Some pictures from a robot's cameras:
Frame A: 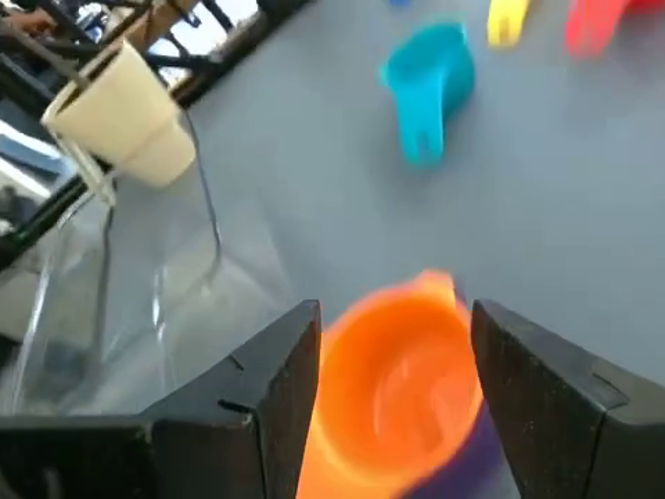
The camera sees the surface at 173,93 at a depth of 74.6 centimeters.
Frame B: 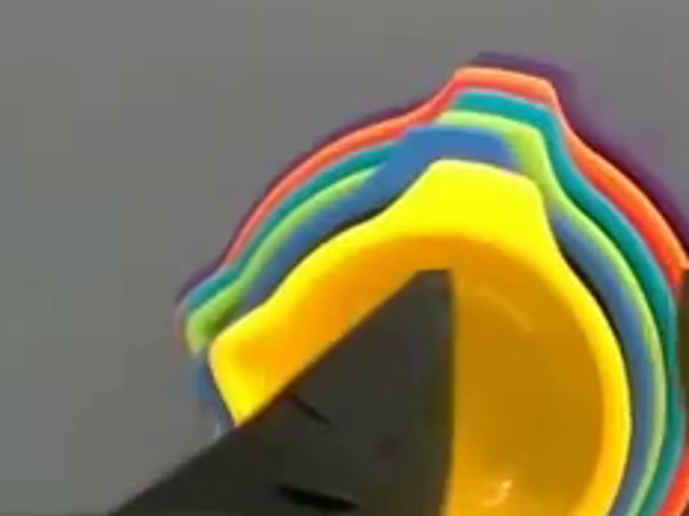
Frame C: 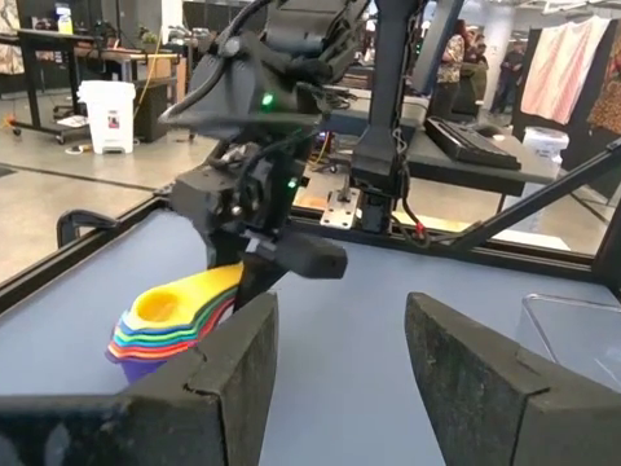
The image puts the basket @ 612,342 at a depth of 42.7 centimeters.
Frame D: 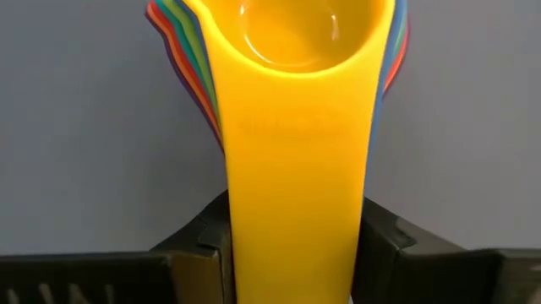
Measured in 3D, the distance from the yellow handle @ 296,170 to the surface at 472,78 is 16.5 centimeters.
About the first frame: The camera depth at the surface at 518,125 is 31.0 centimeters.
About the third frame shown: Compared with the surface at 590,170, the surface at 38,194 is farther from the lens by 221.3 centimeters.
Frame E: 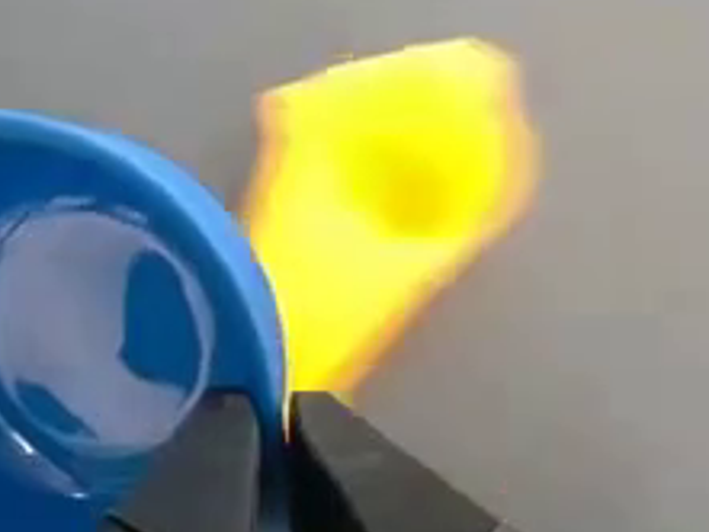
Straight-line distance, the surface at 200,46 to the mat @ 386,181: 7.3 centimeters.
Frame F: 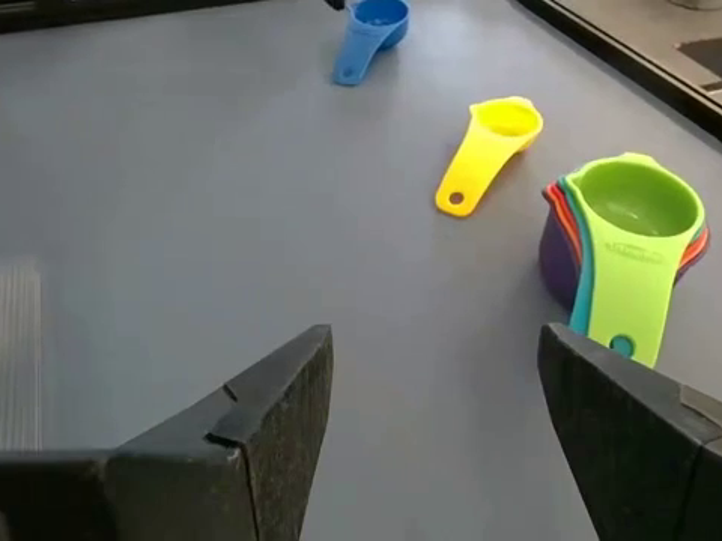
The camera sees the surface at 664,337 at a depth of 28.1 centimeters.
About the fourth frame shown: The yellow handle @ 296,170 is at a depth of 7.3 centimeters.
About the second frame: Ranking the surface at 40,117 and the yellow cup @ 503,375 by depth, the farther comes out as the surface at 40,117.
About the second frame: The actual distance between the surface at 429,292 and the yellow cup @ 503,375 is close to 5.8 centimeters.
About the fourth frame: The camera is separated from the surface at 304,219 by 7.6 centimeters.
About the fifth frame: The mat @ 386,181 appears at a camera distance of 28.8 centimeters.
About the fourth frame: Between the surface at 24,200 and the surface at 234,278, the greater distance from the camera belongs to the surface at 24,200.
